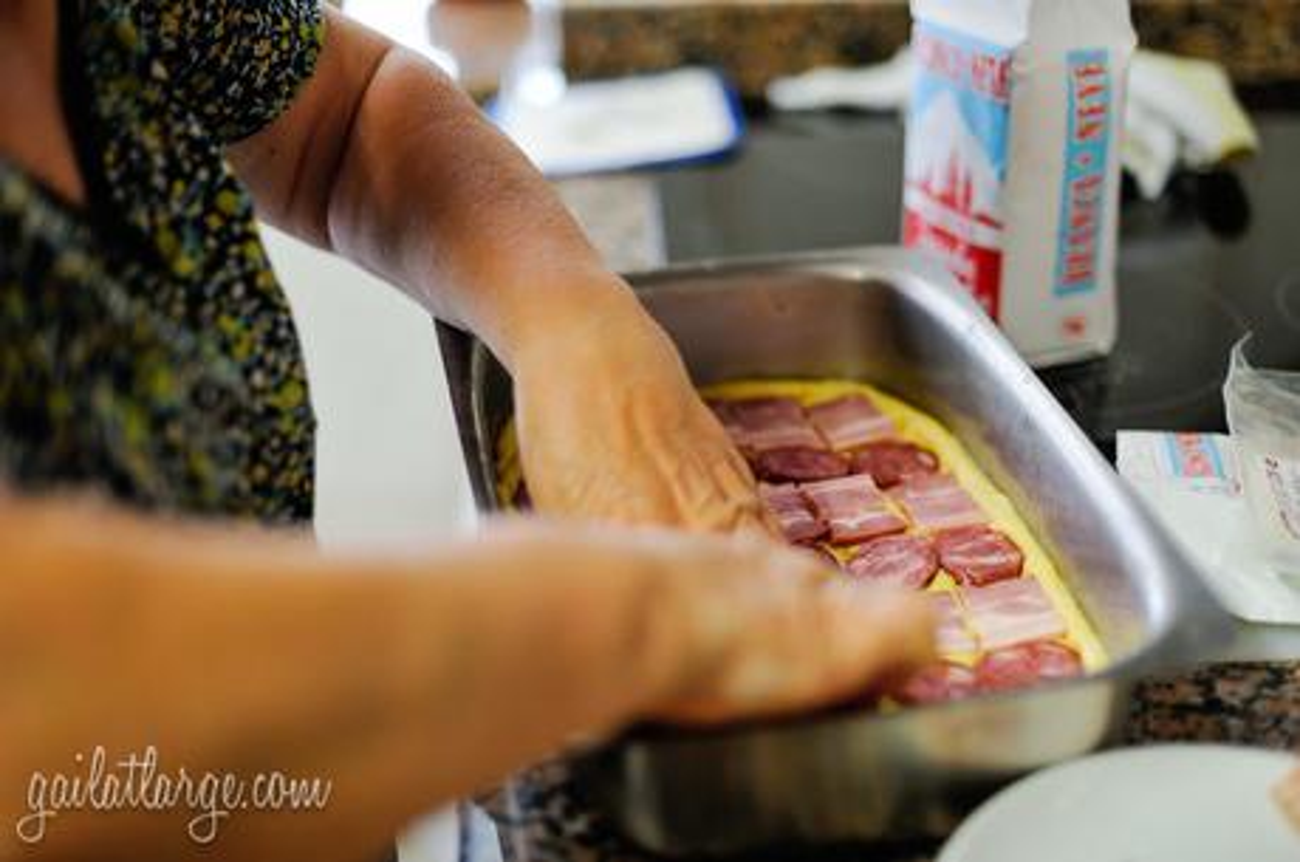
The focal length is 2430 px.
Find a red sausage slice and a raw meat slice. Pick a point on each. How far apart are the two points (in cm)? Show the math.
Red sausage slice: at (1027, 665), depth ~ 107.2 cm
Raw meat slice: at (852, 510), depth ~ 120.2 cm
Offset across the image ~ 9.3 cm
Depth offset = 120.2 - 107.2 = 13.0 cm
Total distance = sqrt(offset across the image**2 + depth offset**2) = sqrt(9.3**2 + 13.0**2) = 16.0 cm
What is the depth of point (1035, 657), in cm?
108.0
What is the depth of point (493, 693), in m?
0.81
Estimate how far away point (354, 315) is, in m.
1.80
